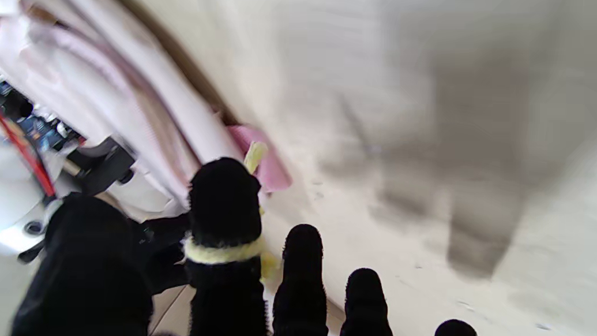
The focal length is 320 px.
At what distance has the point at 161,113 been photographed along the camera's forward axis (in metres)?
0.227

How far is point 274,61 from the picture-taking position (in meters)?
0.151

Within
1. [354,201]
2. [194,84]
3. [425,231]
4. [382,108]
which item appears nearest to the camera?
[382,108]

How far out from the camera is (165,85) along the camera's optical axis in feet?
0.709

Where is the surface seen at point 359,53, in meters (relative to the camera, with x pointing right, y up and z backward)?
(0.021, 0.039, -0.111)

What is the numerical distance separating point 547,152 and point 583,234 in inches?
1.29

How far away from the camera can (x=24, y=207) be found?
213 millimetres

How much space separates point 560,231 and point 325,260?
0.284 meters

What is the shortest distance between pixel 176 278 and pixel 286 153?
18.7 cm

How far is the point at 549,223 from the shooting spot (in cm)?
10.0

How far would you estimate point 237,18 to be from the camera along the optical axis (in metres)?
0.149

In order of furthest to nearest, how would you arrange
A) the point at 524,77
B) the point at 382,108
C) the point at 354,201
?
the point at 354,201
the point at 382,108
the point at 524,77

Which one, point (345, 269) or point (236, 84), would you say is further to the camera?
point (345, 269)

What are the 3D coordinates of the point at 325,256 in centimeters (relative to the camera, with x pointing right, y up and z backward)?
(3.0, -9.9, -34.7)

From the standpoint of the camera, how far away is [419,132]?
0.378 feet

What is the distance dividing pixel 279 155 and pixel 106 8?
0.461 ft

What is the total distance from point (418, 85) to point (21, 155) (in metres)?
0.247

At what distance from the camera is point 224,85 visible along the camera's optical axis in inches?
8.34

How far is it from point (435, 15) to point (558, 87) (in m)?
0.034

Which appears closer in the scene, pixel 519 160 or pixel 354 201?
pixel 519 160

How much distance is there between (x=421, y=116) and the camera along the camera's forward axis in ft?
0.360

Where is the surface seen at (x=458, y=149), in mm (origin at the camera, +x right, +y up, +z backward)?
(55, 6, -107)

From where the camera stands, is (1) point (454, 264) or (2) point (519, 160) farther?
(1) point (454, 264)
